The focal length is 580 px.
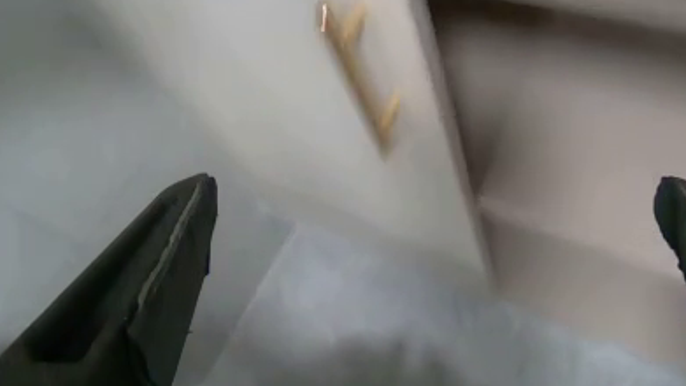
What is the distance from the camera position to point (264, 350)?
40.39 inches

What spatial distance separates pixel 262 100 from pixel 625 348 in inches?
24.49

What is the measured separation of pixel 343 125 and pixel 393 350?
0.556m

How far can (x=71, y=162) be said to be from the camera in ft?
2.204

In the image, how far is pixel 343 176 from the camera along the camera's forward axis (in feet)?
1.977

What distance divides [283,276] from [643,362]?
0.607m

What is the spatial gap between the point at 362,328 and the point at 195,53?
0.584m

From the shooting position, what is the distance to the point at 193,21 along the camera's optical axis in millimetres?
478

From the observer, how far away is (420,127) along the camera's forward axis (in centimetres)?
40.8

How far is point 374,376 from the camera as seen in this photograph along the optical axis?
0.936 metres

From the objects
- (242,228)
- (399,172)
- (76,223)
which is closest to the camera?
(399,172)

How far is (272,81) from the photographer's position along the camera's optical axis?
0.493 m

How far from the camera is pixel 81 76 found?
649mm

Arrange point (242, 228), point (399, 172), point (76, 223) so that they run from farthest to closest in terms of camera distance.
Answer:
1. point (242, 228)
2. point (76, 223)
3. point (399, 172)

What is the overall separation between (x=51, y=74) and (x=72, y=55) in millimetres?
29

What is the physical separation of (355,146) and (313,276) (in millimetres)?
560

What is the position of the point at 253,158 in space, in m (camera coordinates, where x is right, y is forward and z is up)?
(-0.109, 0.739, 0.042)

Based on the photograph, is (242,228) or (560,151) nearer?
(560,151)

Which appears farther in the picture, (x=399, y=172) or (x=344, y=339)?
(x=344, y=339)

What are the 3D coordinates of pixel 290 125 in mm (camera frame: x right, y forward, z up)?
(-48, 557, 63)

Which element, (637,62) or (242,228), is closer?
(637,62)

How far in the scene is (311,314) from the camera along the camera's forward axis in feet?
3.329

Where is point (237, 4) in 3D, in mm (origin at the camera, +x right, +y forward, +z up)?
(-70, 407, 129)
